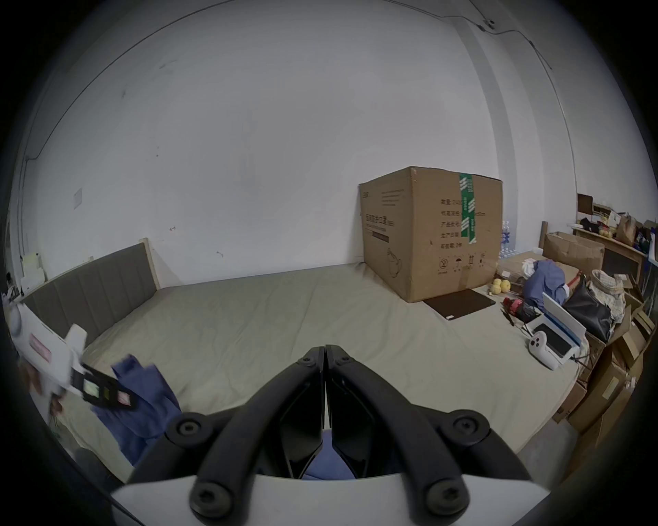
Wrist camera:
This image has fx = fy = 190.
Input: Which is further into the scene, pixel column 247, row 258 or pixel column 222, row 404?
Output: Pixel column 247, row 258
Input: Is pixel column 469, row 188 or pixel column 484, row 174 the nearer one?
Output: Pixel column 469, row 188
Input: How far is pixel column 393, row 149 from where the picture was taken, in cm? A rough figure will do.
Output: ~105 cm
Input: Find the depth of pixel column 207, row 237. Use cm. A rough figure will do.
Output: ~107 cm
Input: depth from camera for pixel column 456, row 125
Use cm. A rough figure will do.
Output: ~101 cm
